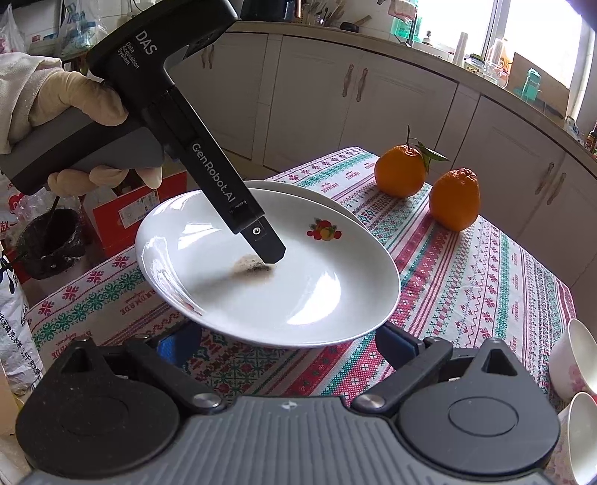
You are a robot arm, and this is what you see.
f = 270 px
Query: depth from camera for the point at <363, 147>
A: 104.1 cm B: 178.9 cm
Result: A: 104.1 cm
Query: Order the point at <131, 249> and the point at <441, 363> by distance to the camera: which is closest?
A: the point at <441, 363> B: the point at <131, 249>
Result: A: the point at <441, 363>
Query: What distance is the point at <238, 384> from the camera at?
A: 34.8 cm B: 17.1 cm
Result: B: 17.1 cm
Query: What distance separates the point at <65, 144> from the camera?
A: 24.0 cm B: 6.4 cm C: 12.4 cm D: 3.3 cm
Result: C: 12.4 cm
